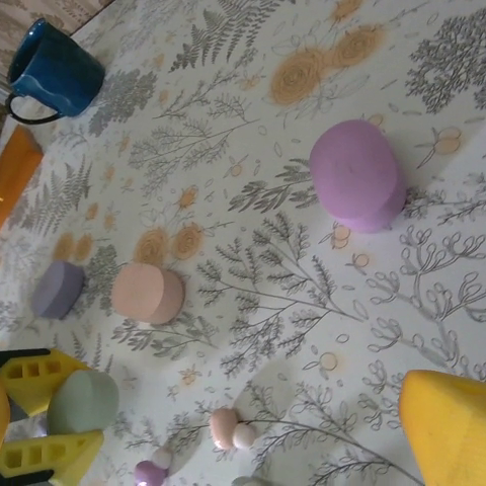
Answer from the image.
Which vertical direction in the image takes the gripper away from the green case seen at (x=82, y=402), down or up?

up

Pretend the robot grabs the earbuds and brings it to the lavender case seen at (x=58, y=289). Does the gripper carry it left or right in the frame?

left

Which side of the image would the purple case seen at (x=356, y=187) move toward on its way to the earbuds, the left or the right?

left

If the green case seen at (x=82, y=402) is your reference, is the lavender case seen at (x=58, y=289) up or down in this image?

up

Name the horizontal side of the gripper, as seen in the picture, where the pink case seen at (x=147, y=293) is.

left

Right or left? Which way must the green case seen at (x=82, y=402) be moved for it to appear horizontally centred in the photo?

right

